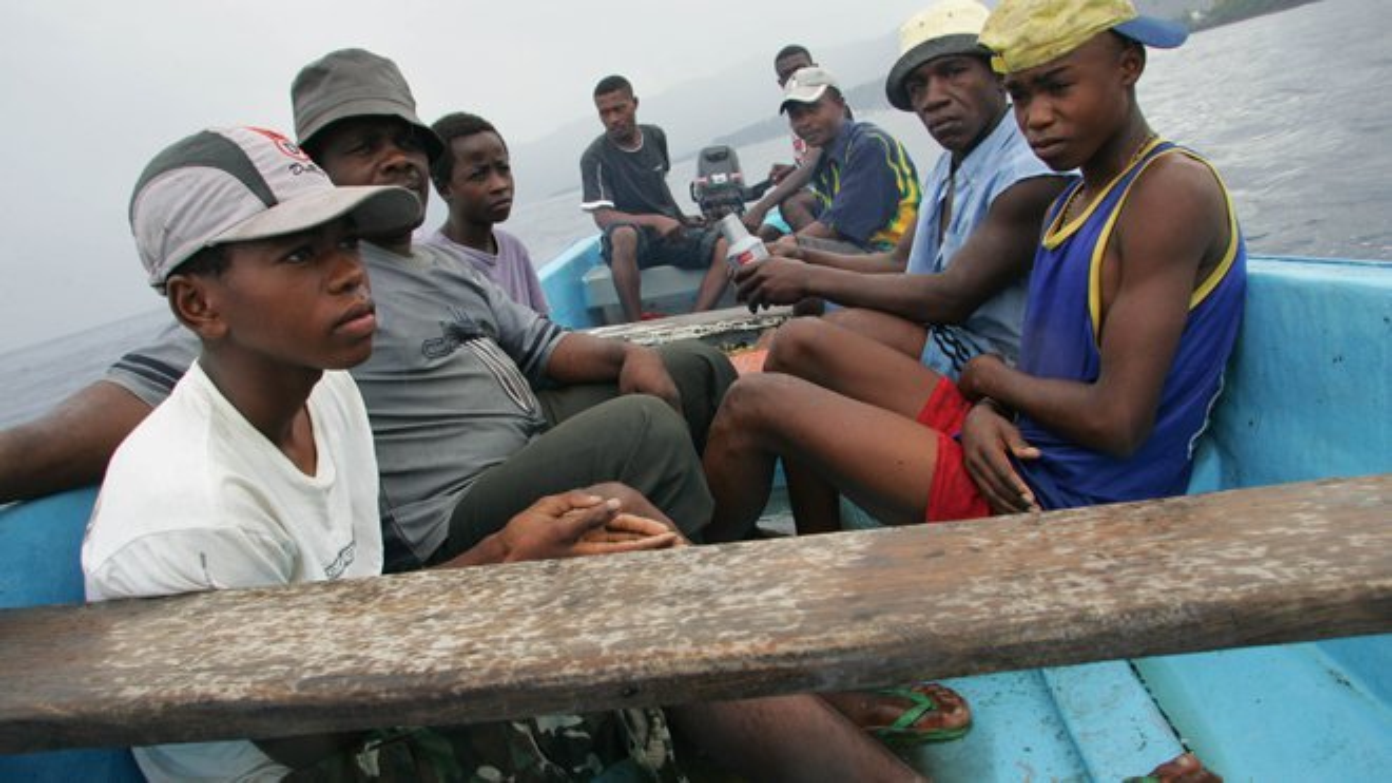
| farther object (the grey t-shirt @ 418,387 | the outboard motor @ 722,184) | outboard motor |
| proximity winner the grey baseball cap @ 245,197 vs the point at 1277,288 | grey baseball cap @ 245,197 |
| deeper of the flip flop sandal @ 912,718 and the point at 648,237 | point at 648,237 |
